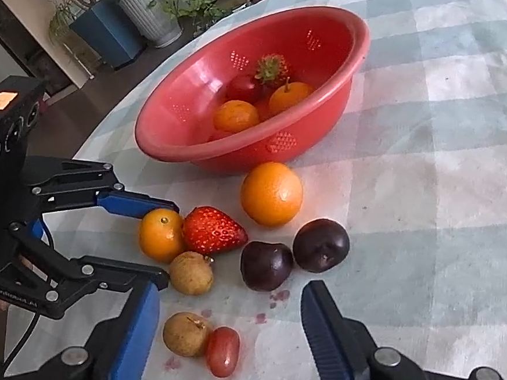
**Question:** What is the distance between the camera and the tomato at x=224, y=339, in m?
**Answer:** 0.176 m

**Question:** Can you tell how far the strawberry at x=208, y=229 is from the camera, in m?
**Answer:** 0.216 m

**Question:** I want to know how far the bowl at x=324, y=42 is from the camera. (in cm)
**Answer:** 27.9 cm

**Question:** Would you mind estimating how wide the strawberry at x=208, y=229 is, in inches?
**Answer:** 1.3 in

